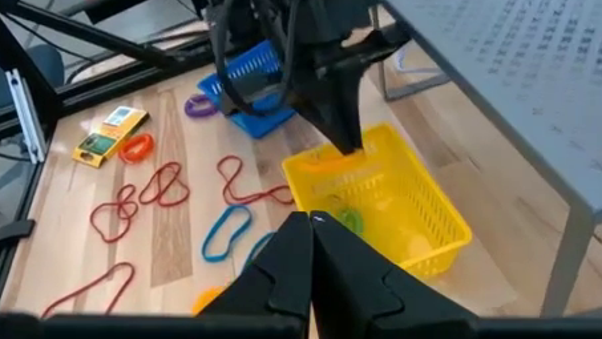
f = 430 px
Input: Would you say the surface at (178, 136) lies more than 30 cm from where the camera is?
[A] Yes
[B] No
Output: A
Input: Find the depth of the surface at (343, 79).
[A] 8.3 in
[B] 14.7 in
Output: B
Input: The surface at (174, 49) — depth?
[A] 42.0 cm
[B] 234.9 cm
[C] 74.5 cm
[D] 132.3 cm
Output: C
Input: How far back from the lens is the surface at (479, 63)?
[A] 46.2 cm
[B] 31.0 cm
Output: B
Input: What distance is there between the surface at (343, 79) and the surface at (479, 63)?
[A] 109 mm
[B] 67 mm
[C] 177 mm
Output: A
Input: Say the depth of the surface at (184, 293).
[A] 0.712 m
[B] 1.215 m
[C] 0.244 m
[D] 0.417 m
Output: D
